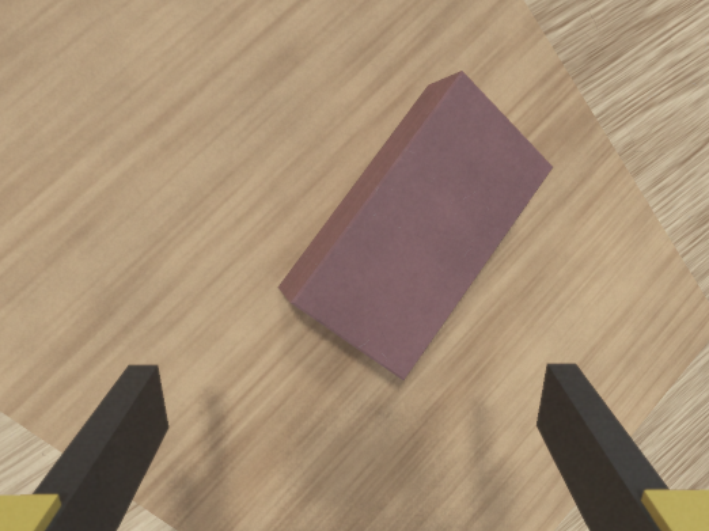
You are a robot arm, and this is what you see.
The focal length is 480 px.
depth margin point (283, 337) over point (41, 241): 35 millimetres.
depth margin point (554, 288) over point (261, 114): 60 millimetres.
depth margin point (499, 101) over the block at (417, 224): 38 millimetres.
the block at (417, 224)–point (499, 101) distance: 85 millimetres.
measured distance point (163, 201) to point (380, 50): 111 millimetres.
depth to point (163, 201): 188 millimetres.
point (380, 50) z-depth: 205 millimetres.
